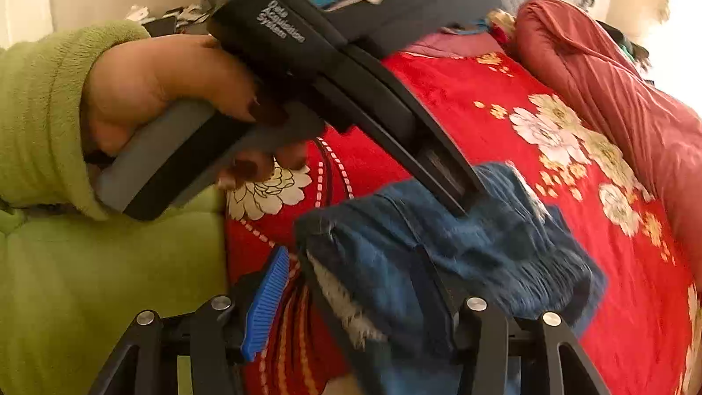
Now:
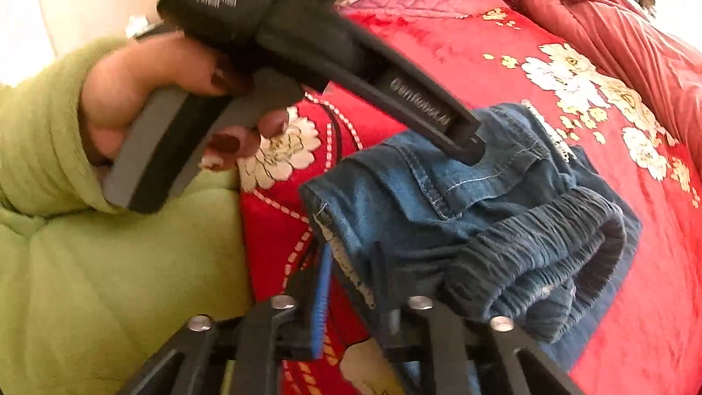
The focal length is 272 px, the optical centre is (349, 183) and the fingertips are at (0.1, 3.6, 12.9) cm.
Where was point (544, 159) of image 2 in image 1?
[527, 222]
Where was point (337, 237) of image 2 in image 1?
[331, 275]
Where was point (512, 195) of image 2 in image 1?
[496, 247]
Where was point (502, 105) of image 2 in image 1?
[488, 165]
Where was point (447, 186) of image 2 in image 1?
[439, 235]
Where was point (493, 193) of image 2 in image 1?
[481, 244]
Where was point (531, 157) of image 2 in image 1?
[516, 217]
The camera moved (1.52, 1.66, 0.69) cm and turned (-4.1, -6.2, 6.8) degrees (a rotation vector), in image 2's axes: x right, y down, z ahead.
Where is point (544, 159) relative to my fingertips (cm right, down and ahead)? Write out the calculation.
Match in image 1: (527, 222)
Lens distortion: too large to triangulate
Depth ≈ 13.8 cm
Right of the camera ≈ 12.3 cm
Down from the camera ≈ -1.5 cm
From the fingertips = (right, down, depth) - fingertips = (12.3, -1.5, 13.8) - (0.1, 3.6, 12.9) = (12.2, -5.1, 0.9) cm
Between the fingers? no
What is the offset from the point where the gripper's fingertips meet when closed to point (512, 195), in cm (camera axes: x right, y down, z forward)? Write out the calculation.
Match in image 1: (496, 247)
Lens distortion: too large to triangulate
Depth ≈ 13.5 cm
Right of the camera ≈ 9.3 cm
Down from the camera ≈ 0.7 cm
From the fingertips = (right, down, depth) - fingertips = (9.3, 0.7, 13.5) - (0.1, 3.6, 12.9) = (9.2, -2.9, 0.6) cm
Between the fingers? no
